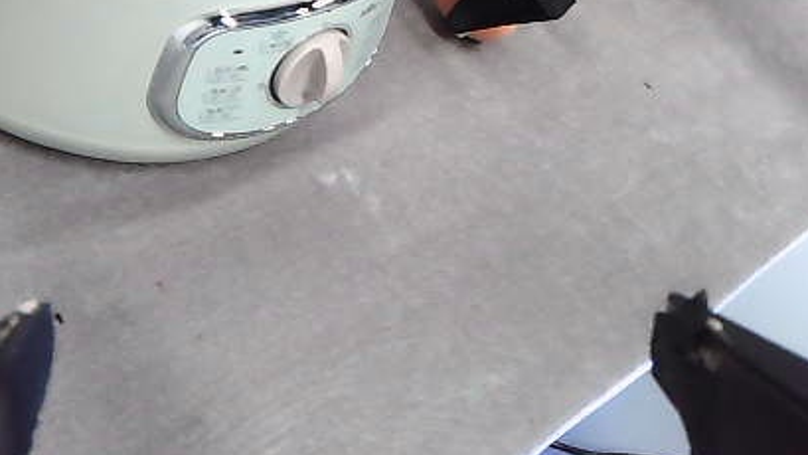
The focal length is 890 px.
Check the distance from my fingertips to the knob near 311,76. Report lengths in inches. 9.5
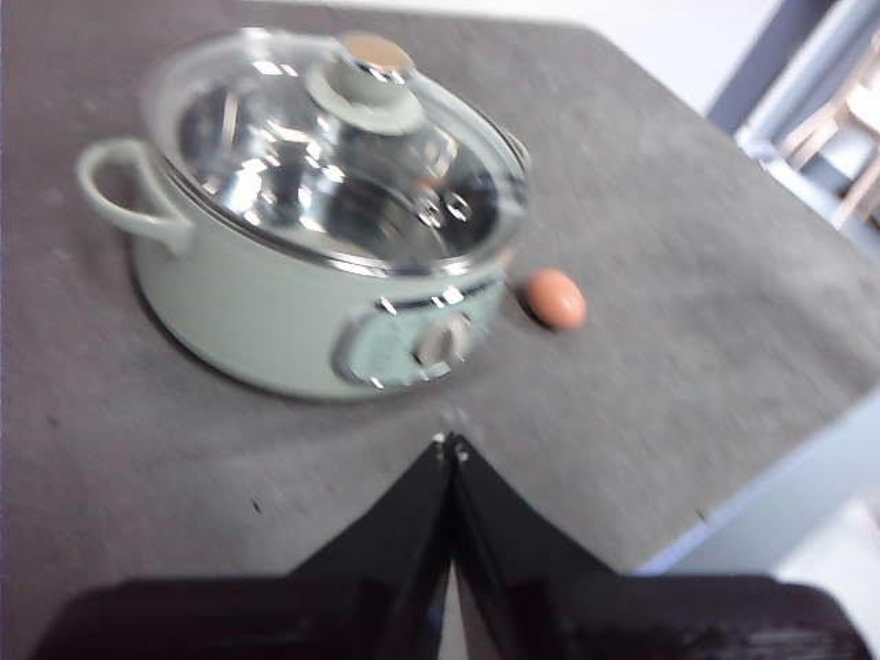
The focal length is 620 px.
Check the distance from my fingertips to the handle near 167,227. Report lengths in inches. 9.6
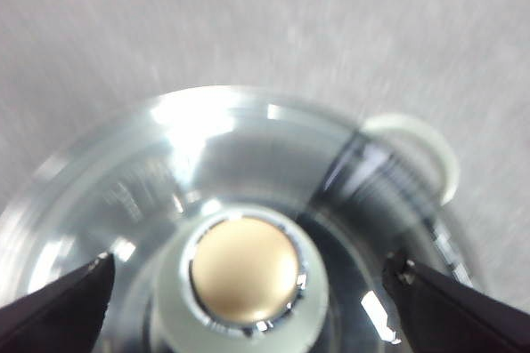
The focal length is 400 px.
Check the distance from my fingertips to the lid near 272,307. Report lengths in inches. 0.9
